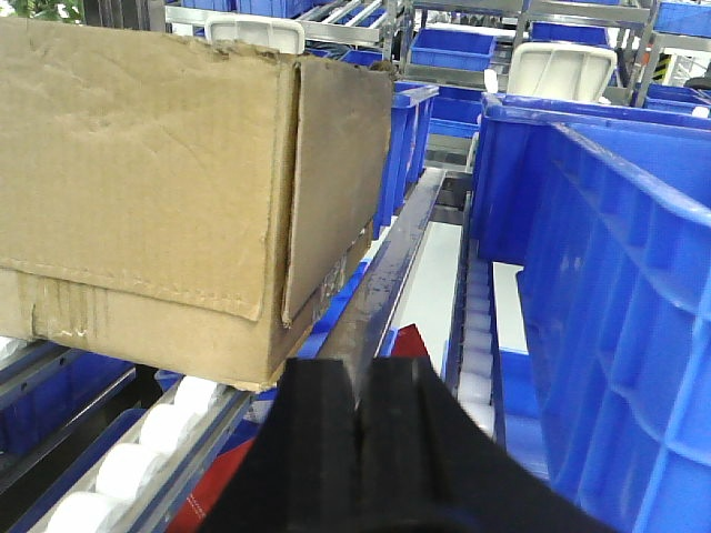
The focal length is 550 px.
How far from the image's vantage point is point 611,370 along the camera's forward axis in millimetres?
228

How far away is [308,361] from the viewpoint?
0.366ft

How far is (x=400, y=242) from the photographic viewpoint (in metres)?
0.572

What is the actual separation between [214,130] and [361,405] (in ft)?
0.711

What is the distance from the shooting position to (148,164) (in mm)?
295

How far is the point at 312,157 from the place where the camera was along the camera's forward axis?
0.315m

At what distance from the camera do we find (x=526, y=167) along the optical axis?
23.52 inches

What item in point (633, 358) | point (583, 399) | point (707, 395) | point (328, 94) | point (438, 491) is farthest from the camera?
point (328, 94)

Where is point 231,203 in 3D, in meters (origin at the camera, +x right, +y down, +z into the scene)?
(-0.065, -0.023, 0.290)

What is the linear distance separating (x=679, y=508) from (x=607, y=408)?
0.048 metres

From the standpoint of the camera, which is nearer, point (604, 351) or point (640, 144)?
point (604, 351)

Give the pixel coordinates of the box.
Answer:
[168,189]

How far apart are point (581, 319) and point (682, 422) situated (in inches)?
4.70

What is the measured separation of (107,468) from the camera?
0.275m

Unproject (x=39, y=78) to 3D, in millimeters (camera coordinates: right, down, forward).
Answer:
(-168, -90, 296)

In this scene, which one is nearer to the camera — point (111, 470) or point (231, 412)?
point (111, 470)

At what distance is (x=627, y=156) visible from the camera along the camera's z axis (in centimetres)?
55.0

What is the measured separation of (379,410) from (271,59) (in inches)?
8.48
